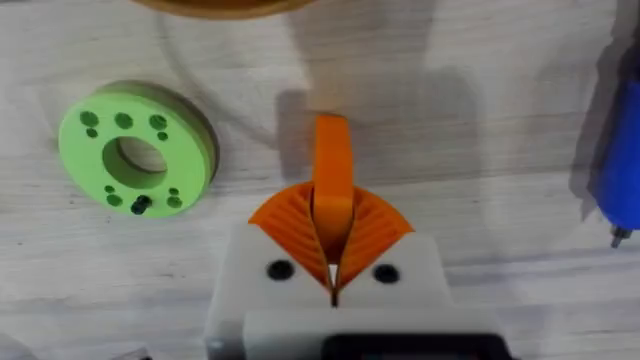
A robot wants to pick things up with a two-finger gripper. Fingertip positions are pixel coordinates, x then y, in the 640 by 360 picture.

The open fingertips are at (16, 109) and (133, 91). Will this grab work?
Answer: No

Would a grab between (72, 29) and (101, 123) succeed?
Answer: No

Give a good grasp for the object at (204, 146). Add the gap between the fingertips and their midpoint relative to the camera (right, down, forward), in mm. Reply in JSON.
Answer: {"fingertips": [[61, 92], [140, 146]], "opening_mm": 51, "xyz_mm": [-136, -33, 225]}

